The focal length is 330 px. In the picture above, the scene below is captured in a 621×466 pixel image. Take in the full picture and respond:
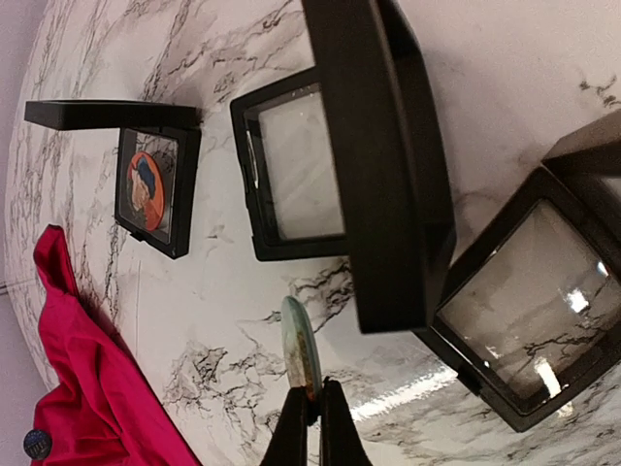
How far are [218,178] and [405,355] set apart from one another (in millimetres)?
115

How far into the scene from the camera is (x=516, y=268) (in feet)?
0.32

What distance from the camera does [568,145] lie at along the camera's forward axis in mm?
80

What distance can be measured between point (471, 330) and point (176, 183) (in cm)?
14.8

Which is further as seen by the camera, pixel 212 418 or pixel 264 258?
pixel 212 418

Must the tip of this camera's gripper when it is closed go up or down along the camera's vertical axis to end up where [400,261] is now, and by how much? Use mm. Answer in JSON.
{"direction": "up", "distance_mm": 47}

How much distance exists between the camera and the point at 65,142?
10.15 inches

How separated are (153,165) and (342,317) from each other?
0.12 meters

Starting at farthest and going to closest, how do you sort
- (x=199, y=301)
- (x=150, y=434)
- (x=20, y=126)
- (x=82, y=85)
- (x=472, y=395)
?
(x=20, y=126) > (x=150, y=434) > (x=82, y=85) > (x=199, y=301) > (x=472, y=395)

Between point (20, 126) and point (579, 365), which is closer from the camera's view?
point (579, 365)

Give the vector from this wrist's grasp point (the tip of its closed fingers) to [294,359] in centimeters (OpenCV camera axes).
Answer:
(-0.4, -1.3, 0.2)

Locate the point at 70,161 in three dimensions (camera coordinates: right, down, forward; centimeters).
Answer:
(-21.5, -6.4, 25.4)

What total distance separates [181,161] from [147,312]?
121 millimetres

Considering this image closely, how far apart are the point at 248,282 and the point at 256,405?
0.08 m

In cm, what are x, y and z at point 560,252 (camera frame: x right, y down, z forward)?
(8.4, 0.7, 8.7)

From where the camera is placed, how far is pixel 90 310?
0.921 feet

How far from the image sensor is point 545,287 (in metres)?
0.09

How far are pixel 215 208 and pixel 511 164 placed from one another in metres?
0.13

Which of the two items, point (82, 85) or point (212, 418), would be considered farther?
point (82, 85)

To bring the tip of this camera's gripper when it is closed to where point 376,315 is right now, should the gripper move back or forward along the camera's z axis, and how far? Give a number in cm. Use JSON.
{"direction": "back", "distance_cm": 3.5}

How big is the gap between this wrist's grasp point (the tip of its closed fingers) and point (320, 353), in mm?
50

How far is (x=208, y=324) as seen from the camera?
0.593ft

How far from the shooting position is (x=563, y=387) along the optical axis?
0.272 ft

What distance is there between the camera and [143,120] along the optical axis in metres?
0.12

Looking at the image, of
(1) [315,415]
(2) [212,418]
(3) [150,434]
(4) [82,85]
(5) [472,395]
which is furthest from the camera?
(3) [150,434]

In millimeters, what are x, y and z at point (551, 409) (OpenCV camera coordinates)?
(89, 63, 84)

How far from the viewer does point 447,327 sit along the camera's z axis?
0.365 feet
